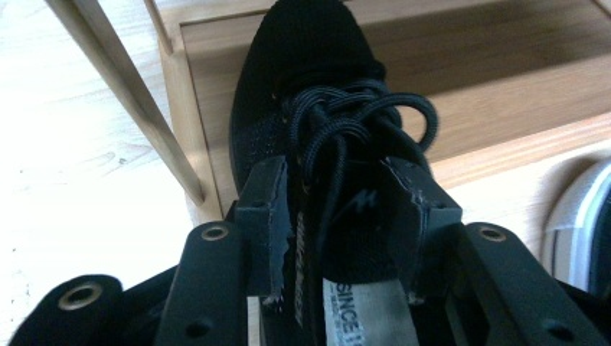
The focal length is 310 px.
Give the pixel coordinates of a black shoe. If something is missing from the image, reply "can't see it".
(316, 108)

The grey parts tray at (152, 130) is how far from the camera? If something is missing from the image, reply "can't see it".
can't see it

